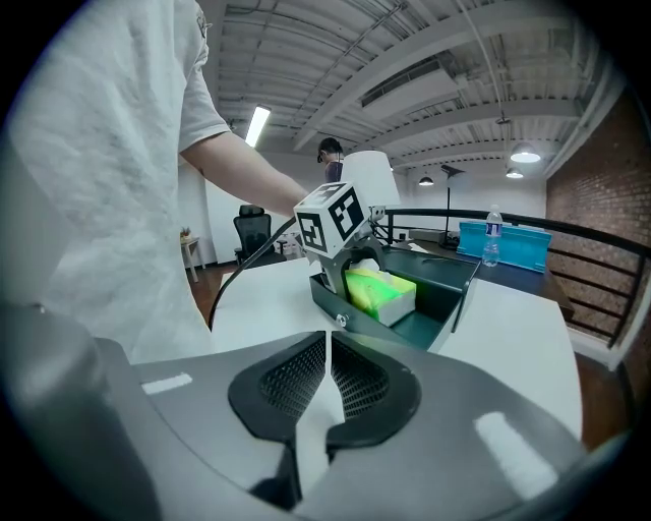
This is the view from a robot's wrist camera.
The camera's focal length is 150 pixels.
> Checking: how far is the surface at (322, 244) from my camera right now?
0.188 m
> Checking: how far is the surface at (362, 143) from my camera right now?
3.706 m
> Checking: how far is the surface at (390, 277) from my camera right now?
0.239 m
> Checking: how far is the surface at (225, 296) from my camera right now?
0.341 m
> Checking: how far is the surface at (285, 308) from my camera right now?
0.297 m
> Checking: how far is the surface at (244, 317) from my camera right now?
0.265 m
